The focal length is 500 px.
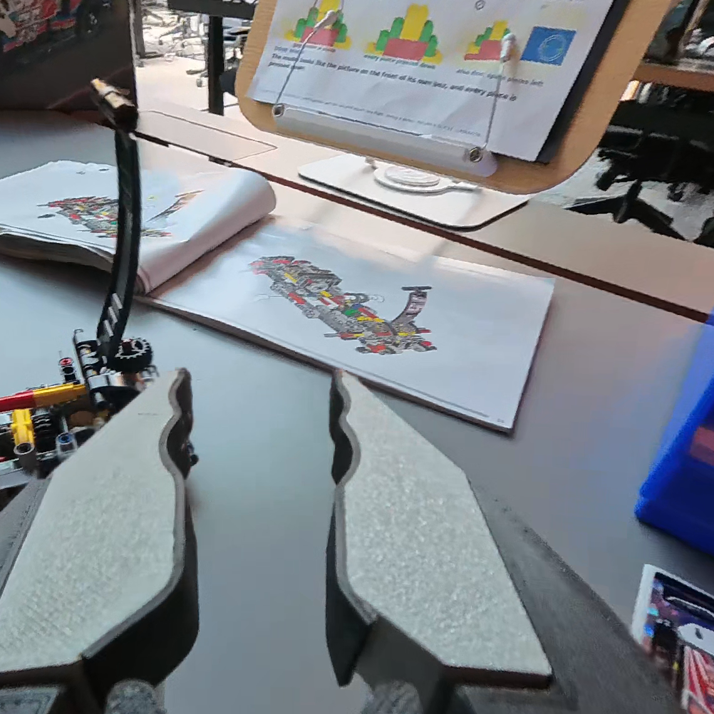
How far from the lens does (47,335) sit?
0.289 m

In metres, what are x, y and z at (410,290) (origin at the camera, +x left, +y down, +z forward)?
(-0.035, -0.045, 0.404)

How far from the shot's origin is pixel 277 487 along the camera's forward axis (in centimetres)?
22.4

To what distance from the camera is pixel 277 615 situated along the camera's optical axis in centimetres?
17.4

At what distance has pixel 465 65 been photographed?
1.555 feet

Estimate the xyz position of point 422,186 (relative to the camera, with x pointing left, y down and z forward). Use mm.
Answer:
(-61, -177, 600)

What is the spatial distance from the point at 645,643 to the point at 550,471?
3.36 inches

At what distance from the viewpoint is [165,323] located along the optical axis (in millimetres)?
322

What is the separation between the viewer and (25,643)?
5.4 cm

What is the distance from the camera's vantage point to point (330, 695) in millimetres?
155

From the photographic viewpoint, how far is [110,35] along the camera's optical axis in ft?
2.361

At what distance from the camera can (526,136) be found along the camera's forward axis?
45.6 centimetres

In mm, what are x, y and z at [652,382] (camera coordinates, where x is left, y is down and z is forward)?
(-176, 21, 353)

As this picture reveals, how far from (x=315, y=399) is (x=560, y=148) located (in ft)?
0.993

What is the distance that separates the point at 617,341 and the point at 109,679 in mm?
395
